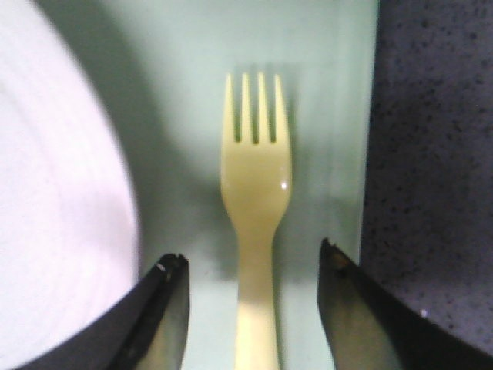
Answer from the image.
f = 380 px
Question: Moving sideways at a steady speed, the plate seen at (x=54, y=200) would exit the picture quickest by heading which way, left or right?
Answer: Left.

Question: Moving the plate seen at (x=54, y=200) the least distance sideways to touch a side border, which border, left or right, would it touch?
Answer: Left.

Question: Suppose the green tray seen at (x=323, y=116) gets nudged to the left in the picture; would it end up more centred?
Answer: Yes.

